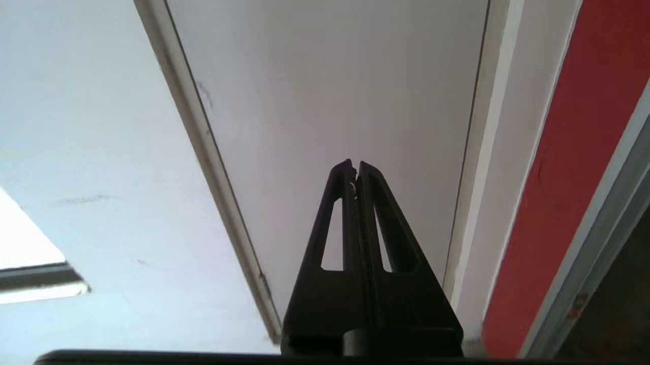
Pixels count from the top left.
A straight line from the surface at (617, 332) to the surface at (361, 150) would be 28 in long.
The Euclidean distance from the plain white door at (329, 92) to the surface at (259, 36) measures 6 in.
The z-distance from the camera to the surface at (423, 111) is 25 in.
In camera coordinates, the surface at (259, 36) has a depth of 21 in.
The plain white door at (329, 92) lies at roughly 24 in from the camera.
